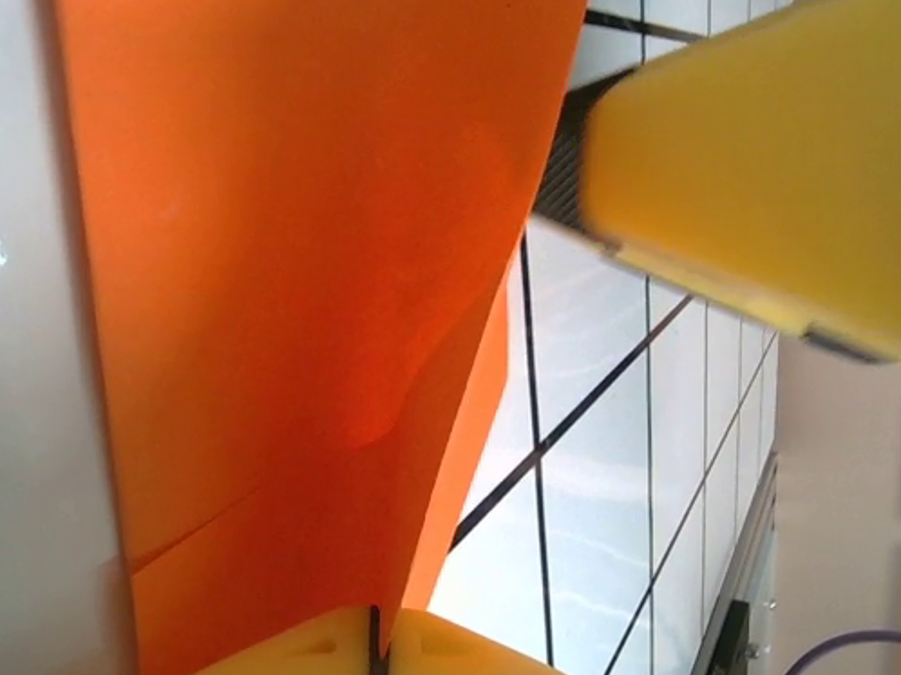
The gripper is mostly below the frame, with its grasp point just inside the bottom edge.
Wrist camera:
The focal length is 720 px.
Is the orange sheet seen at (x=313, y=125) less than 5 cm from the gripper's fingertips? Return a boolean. false
